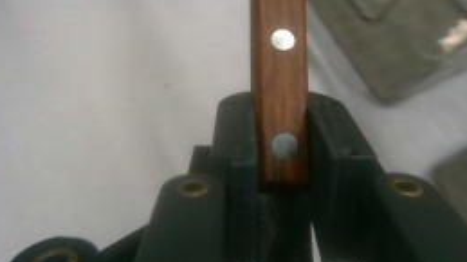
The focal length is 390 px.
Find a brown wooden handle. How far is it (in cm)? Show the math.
Location: (276, 17)
Endpoints: (252, 36), (306, 35)
Apparent size = √((306 − 252)² + (36 − 35)²) = 54 px
True size ≈ 1.3 cm
Depth = focal length × true size ÷ apparent size = 390 × 1.3 ÷ 54 = 9.4 cm
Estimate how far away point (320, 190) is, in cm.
7.8
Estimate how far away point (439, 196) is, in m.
0.066
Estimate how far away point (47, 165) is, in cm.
16.9
